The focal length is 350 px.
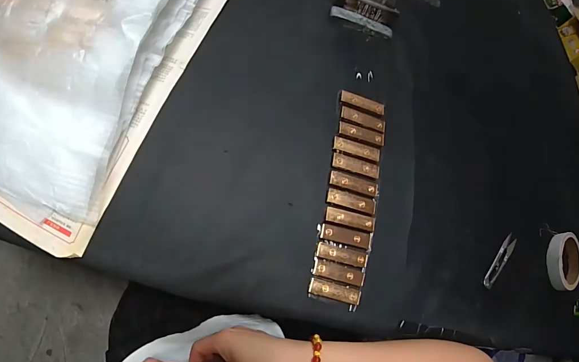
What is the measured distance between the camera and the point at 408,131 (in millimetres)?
450

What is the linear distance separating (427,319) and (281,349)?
20.0cm

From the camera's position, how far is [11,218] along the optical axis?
0.291 meters

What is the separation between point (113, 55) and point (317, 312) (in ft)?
1.110

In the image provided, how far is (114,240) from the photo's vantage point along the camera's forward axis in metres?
0.325

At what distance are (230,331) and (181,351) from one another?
90 mm

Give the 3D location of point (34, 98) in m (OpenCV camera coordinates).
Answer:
(-0.256, -0.097, 0.285)

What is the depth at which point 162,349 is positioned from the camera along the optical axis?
0.351 m

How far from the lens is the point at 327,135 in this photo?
411 mm

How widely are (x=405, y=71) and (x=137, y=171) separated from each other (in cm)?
39.1

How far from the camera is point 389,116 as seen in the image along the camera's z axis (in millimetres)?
446

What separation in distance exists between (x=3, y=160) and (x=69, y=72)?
12.2 centimetres

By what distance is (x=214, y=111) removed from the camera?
15.40 inches

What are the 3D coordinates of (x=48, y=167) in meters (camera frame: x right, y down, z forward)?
(-0.238, -0.021, 0.290)

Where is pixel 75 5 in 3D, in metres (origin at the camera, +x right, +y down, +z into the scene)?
(-0.216, -0.206, 0.297)

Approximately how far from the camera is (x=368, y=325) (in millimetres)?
364

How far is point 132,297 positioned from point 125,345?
0.092m

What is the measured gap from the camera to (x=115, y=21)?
11.83 inches
